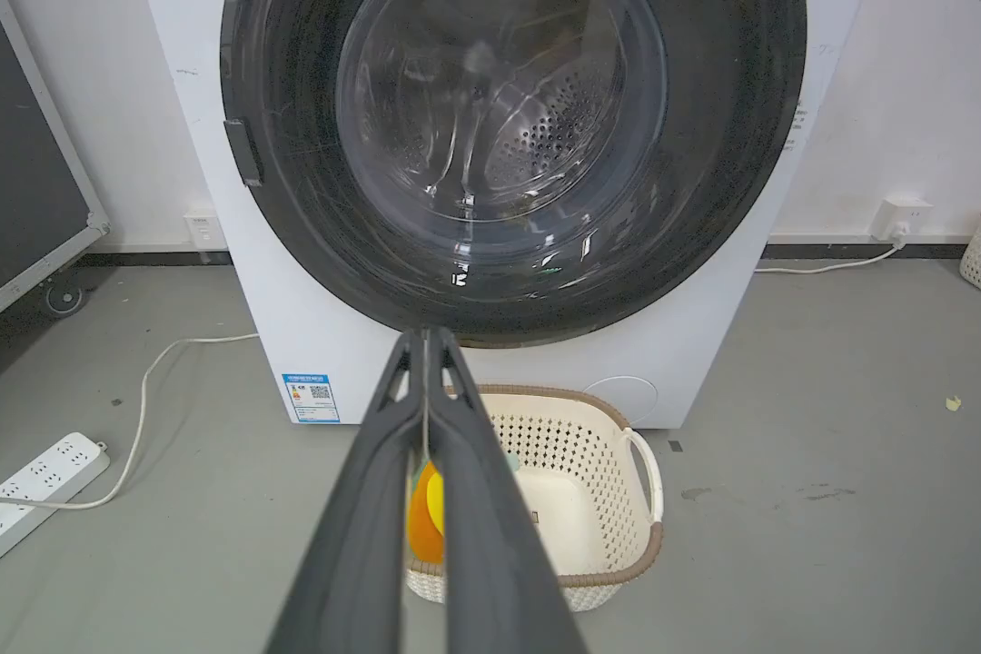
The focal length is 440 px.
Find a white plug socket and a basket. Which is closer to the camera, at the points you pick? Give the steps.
White plug socket: pixel (903, 212), depth ≈ 93.5 cm
Basket: pixel (560, 428), depth ≈ 60.6 cm
Compare the depths: 60.6 < 93.5
Closer: basket
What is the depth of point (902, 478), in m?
0.607
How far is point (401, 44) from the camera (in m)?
0.414
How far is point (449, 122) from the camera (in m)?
0.462
